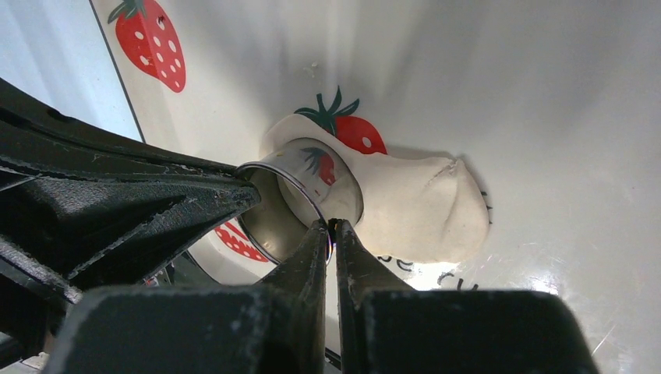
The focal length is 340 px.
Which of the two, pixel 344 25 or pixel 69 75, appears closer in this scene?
pixel 344 25

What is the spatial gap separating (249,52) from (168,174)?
6.8cm

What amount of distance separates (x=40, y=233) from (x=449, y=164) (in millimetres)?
150

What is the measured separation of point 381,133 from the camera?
0.14 metres

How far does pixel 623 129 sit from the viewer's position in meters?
0.09

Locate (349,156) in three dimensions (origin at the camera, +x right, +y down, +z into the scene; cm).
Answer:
(0.7, -1.4, 15.1)

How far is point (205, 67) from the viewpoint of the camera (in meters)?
0.18

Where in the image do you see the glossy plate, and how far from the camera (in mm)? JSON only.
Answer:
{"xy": [546, 117], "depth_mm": 102}

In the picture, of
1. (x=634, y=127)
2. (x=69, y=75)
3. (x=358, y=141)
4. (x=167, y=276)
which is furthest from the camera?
(x=167, y=276)

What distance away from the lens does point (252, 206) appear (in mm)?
166

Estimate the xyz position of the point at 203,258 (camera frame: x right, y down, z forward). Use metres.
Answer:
(-0.112, 0.060, 0.289)

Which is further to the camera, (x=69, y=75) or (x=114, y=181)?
(x=69, y=75)

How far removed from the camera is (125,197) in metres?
0.13

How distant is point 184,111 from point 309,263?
0.16 metres

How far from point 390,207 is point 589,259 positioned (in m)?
0.07

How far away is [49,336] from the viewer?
0.12 m

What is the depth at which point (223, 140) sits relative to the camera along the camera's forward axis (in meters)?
0.20

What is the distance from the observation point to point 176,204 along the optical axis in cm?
14.0
